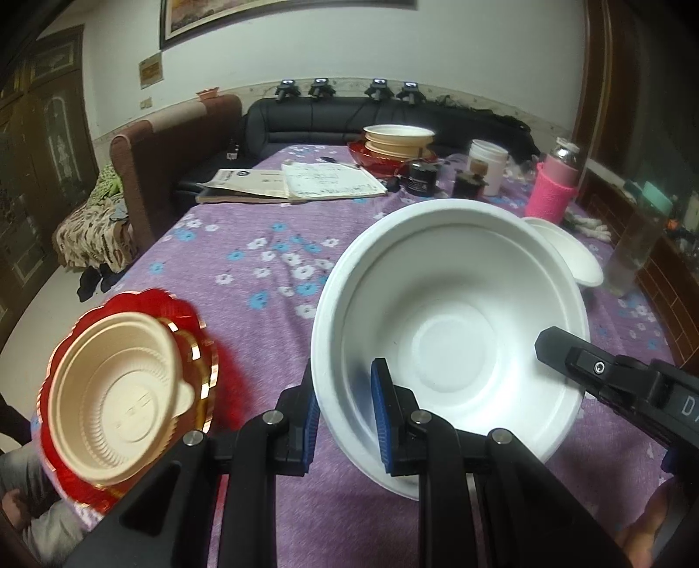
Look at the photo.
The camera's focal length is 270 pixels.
How much distance separates the camera from the spot at pixel (320, 95) (meters)? Tell me briefly.
I'd estimate 1.231 metres.

Between the spot at pixel (501, 347) and the spot at pixel (194, 209), which is further from where the shot was taken? Tell me briefly.
The spot at pixel (194, 209) is farther.

Along the viewing direction, how far away is the spot at pixel (354, 124) (meters)? Tell me briefly.
Around 1.216 metres.

Distance of the spot at pixel (320, 95) relative to the spot at pixel (501, 347) (meters)? Tell me briefly.
Looks like 1.633 metres.

